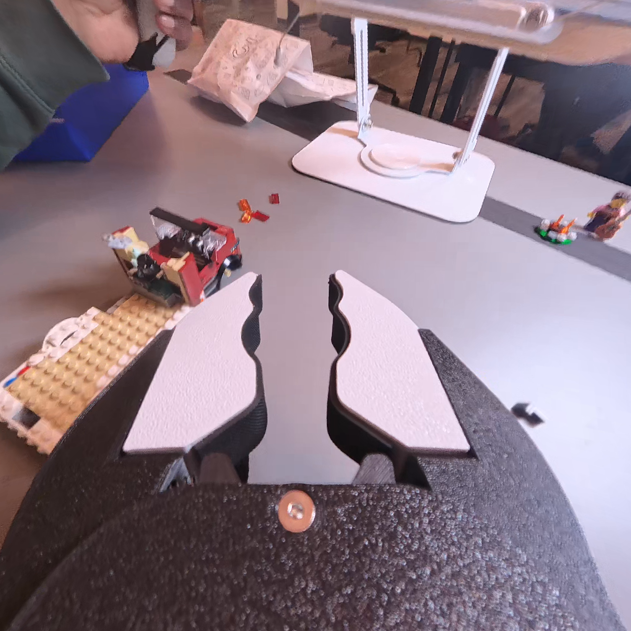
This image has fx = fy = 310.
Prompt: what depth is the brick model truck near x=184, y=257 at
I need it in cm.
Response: 18.8 centimetres.

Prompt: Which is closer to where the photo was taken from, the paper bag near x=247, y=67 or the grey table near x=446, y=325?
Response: Looks like the grey table.

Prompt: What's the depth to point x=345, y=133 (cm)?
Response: It's 42.6 centimetres away.

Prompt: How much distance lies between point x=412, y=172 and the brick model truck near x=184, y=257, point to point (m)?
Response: About 0.297 metres apart.

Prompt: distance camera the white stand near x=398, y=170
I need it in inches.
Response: About 14.3 inches from the camera.

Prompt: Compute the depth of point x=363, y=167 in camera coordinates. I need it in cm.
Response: The camera is 37.4 centimetres from point x=363, y=167.

